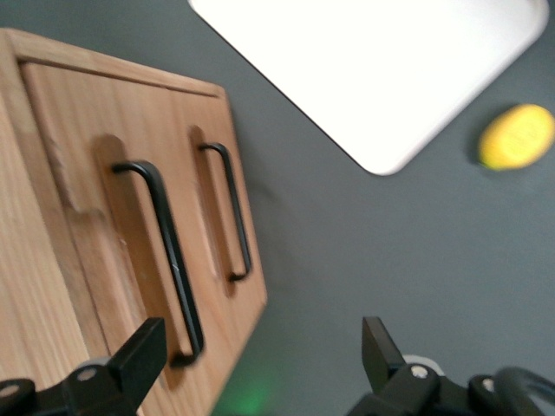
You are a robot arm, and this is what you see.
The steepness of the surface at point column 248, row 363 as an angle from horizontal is 0°.
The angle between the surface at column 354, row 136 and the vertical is 89°.
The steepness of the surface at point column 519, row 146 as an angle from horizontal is 7°.
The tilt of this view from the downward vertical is 21°.
